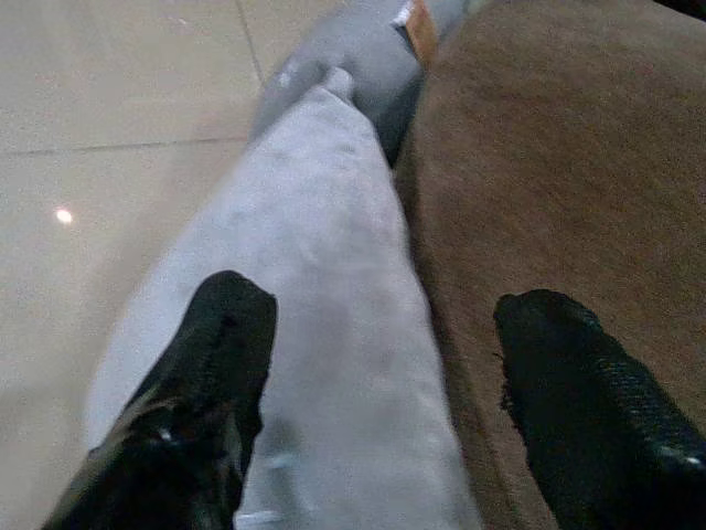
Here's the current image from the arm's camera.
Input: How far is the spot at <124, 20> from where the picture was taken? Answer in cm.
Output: Around 86.5 centimeters.
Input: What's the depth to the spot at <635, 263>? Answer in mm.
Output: About 174 millimeters from the camera.
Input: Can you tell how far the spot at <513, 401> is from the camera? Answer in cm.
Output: I'd say 8.4 centimeters.
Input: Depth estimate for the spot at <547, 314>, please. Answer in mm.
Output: Roughly 83 millimeters from the viewpoint.
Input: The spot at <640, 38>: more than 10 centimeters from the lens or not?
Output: yep
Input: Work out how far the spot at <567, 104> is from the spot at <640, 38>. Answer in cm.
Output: Straight line: 9.7 centimeters.
